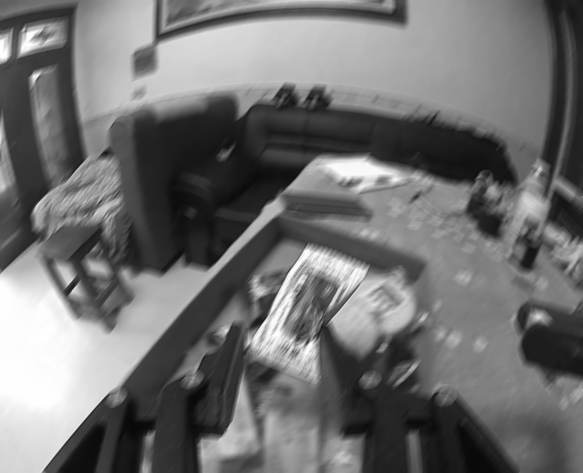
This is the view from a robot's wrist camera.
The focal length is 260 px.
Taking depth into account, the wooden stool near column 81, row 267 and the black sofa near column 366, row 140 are 62.8 inches apart.
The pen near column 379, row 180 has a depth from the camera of 23.5 inches.
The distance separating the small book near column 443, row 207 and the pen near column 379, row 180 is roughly 6.7 inches.
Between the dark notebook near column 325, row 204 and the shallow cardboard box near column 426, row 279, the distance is 8.9 inches.
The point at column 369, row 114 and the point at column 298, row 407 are 63.5 inches apart.
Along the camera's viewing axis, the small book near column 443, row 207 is 19.9 inches out.
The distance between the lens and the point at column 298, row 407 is 5.7 inches.
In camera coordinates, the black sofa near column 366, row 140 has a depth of 54.8 inches.
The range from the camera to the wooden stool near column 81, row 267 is 32.5 inches.
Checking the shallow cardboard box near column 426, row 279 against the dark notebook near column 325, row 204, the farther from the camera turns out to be the dark notebook.
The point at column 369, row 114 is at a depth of 55.8 inches.
